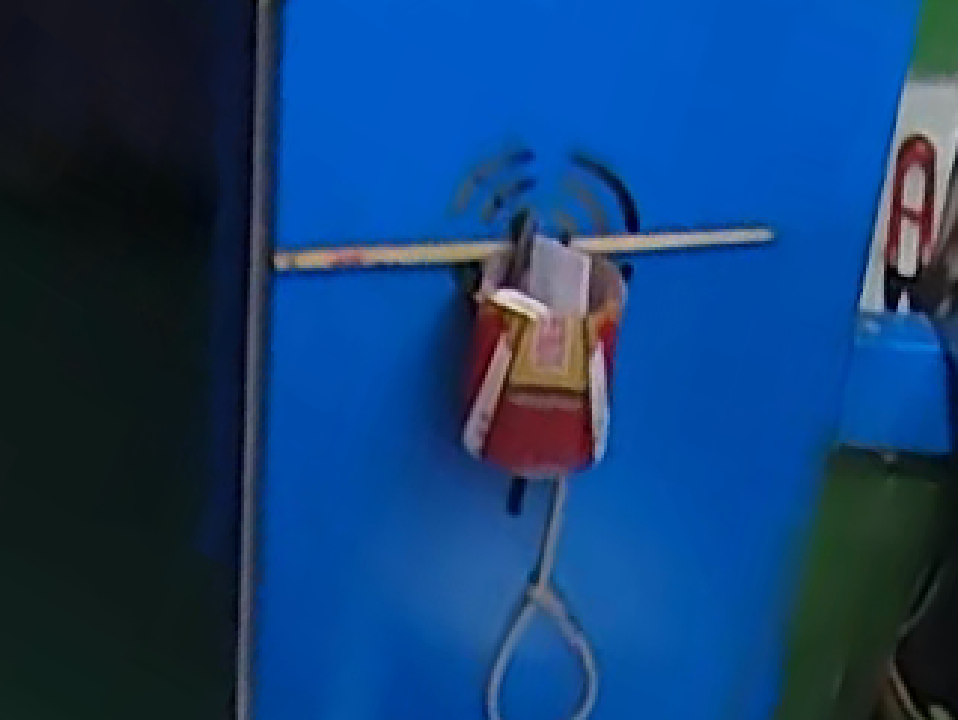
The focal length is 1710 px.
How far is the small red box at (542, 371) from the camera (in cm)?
76.9
